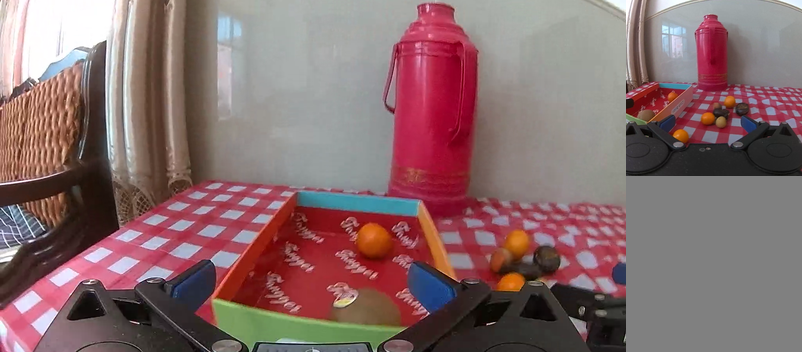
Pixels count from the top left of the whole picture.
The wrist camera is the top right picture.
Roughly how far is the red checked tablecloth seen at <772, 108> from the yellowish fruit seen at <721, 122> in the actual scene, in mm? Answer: 188 mm
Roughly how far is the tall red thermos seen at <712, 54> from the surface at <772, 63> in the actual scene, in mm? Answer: 350 mm
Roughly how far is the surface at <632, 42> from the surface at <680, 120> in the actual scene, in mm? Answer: 711 mm
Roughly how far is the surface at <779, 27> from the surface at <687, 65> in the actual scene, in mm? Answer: 610 mm
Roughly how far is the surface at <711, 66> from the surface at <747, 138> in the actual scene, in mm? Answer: 379 mm
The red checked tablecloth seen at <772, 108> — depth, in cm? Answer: 28.9 cm
